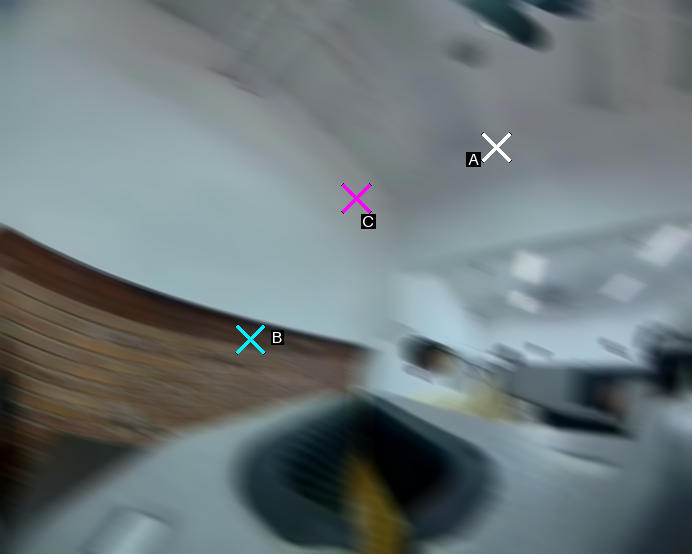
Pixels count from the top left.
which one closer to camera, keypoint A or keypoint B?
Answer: keypoint B
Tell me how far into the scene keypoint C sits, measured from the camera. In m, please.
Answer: 1.81 m
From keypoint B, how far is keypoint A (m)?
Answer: 2.58 m
